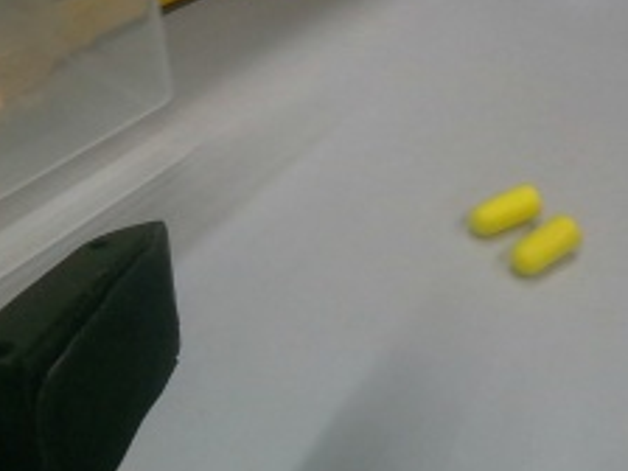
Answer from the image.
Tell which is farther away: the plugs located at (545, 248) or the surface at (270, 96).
The surface at (270, 96) is more distant.
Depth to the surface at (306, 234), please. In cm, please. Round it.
It's 20 cm away.
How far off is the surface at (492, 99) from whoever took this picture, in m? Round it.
It's about 0.26 m away.
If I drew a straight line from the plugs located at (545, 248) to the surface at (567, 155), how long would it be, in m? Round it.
0.06 m
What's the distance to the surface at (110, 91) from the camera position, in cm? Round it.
I'd say 19 cm.
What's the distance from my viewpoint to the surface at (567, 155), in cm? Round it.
Close to 23 cm.
